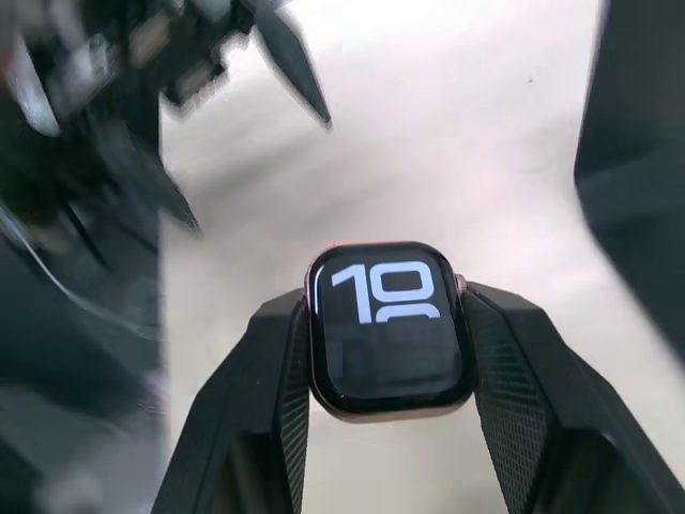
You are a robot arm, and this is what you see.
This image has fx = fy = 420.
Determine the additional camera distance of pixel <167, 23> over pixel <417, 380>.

78 mm

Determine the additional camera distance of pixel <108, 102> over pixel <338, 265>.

69 mm

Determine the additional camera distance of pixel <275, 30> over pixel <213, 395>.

99 mm

